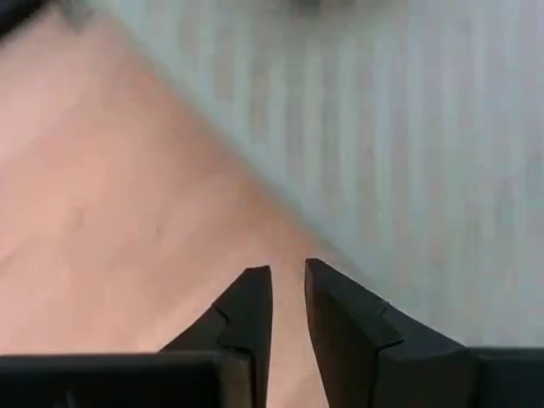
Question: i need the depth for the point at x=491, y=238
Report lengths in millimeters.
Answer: 272 mm

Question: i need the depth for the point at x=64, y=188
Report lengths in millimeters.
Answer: 233 mm

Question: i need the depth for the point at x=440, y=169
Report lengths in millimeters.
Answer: 271 mm

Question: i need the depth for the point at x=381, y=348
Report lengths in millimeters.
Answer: 59 mm

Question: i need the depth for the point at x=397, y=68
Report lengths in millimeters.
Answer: 276 mm

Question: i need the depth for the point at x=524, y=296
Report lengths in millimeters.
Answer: 271 mm

